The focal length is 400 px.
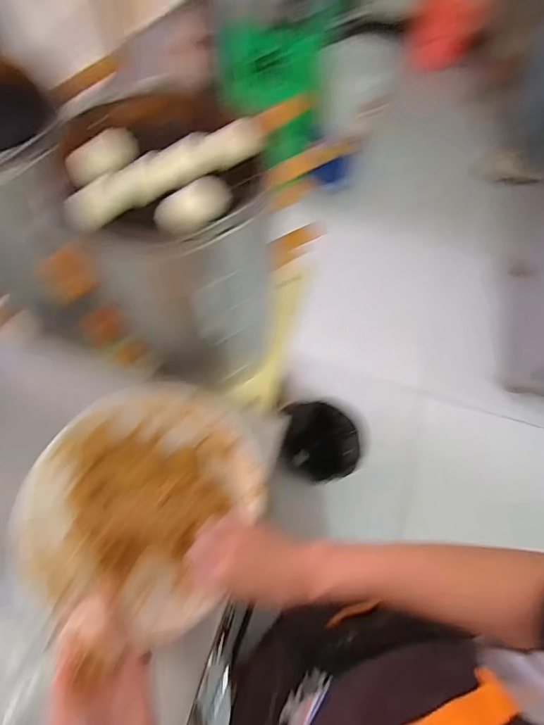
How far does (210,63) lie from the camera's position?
4.669ft

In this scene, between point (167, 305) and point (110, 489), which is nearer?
point (110, 489)

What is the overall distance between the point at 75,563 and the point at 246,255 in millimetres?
428

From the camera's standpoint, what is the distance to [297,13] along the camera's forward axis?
4.524 ft

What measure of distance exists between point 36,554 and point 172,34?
5.219ft

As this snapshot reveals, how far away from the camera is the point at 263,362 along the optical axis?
72.7 cm

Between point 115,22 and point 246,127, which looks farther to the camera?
point 115,22

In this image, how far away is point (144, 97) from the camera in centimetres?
46.4

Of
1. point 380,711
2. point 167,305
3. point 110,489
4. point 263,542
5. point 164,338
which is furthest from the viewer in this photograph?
point 164,338

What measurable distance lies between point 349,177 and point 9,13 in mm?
1356

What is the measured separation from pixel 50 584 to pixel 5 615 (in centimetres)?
8.5

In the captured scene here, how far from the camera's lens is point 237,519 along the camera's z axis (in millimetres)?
452

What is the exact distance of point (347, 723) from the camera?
28.1cm

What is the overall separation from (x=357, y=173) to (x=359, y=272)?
467mm

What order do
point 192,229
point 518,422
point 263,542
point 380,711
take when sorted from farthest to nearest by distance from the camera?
point 518,422
point 192,229
point 263,542
point 380,711

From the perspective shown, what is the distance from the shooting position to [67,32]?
81.2 centimetres

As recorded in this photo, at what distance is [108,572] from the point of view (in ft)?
1.579

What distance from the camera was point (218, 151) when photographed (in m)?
0.463

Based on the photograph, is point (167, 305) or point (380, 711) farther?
point (167, 305)

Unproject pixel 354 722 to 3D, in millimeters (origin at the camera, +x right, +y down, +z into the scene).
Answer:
(56, 247, 277)

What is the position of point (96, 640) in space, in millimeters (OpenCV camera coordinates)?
(-138, 218, 317)

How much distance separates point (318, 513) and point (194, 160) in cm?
120.2

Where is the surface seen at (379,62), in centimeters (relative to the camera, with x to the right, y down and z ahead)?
(55.9, -155.9, 210.5)
